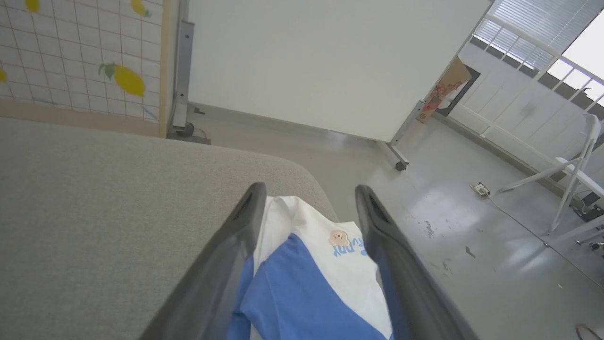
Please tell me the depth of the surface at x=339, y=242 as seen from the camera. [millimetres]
The camera is 274 millimetres from the surface at x=339, y=242.
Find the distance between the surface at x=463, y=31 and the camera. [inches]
Approximately 41.1 inches.
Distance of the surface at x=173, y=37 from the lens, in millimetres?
Its depth is about 688 millimetres.
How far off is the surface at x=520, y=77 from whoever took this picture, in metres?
2.476 metres or so.
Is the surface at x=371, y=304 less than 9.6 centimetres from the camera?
no
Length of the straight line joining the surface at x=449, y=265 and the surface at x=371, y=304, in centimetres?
It comes to 98.5 centimetres.
